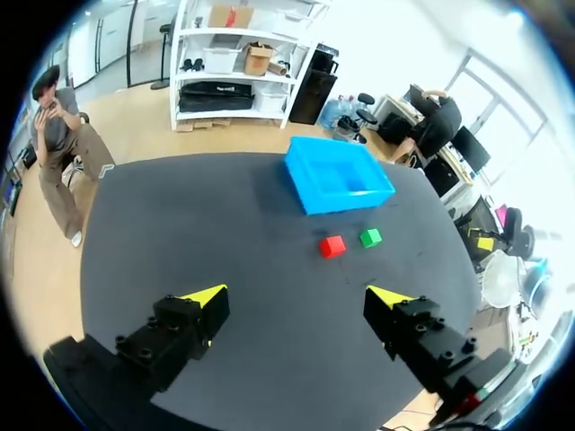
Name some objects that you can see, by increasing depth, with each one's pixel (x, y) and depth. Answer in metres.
- red cube: [331, 247]; 0.318 m
- green cube: [369, 238]; 0.364 m
- blue plastic bin: [328, 175]; 0.453 m
- white metal shelf: [269, 76]; 1.229 m
- black bag: [199, 103]; 1.262 m
- black bag: [210, 88]; 1.275 m
- white plastic bin: [269, 98]; 1.463 m
- white metal shelf: [252, 113]; 1.548 m
- black computer monitor: [427, 107]; 1.590 m
- black stool: [366, 99]; 1.876 m
- black stool: [365, 117]; 1.916 m
- large water bottle: [331, 113]; 1.938 m

